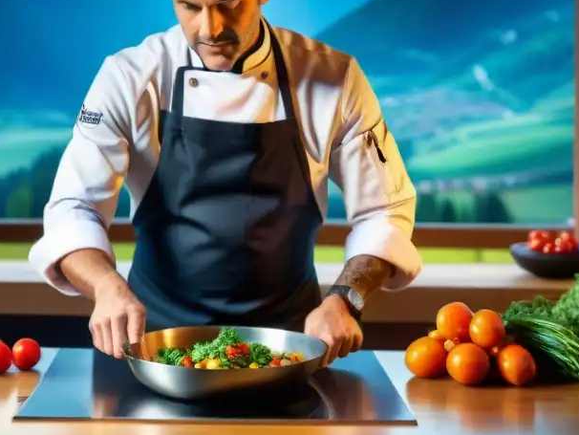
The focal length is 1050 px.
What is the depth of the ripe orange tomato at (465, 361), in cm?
243.0
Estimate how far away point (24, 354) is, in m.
2.574
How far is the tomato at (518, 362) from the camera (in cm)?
242.4
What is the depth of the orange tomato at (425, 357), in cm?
250.2
